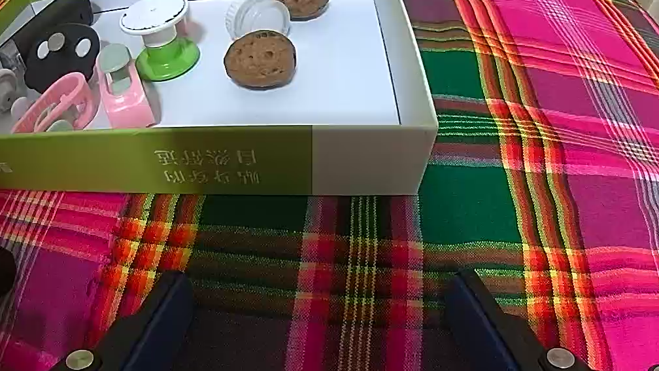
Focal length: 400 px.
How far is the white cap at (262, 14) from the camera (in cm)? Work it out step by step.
Physical size ≈ 3.0 cm
Opposite edges: (225, 19), (288, 12)
Size in pixels = √((288 - 225)² + (19 - 12)²) = 63 px
Distance = focal length × physical size / size in pixels = 400 × 3.0 / 63 = 19.0 cm
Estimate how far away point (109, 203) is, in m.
0.139
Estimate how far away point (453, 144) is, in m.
0.155
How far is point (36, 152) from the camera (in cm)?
11.9
